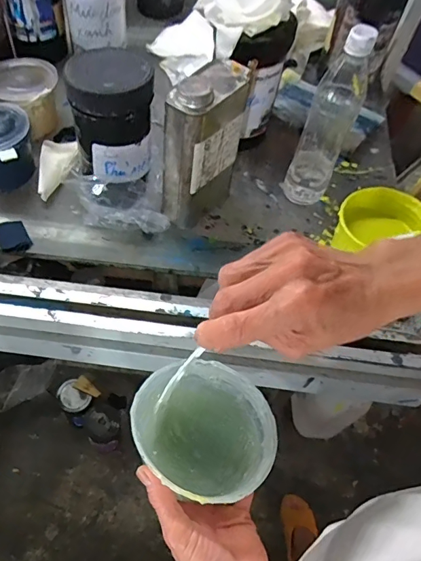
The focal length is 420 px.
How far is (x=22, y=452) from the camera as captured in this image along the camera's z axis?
1069 millimetres

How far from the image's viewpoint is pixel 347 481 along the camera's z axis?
3.846 feet

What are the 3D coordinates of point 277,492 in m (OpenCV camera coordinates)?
(0.187, 0.598, 1.103)

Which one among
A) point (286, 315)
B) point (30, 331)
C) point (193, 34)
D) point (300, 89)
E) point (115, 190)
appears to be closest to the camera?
point (286, 315)

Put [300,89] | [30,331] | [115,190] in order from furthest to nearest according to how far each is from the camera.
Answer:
[300,89] → [115,190] → [30,331]

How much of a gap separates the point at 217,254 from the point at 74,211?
0.223m

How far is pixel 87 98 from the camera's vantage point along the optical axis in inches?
21.29

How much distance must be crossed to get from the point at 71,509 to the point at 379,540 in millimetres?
990

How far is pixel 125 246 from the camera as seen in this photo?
0.616 meters

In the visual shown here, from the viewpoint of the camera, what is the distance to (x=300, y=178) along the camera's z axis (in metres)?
0.674

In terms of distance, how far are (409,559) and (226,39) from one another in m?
0.619

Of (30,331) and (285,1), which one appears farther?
(285,1)

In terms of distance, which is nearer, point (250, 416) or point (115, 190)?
point (250, 416)

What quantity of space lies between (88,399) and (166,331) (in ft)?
2.330

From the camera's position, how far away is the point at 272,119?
2.537ft

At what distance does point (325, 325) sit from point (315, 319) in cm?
1.0

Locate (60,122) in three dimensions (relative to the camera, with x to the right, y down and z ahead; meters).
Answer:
(-0.250, -0.240, 0.734)

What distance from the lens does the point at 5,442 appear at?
1069 millimetres

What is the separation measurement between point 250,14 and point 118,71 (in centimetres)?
18.5

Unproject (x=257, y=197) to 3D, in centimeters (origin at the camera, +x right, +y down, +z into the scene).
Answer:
(6.2, -10.8, 69.7)

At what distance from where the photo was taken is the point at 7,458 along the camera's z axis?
41.30 inches

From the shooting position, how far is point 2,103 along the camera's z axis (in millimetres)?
669
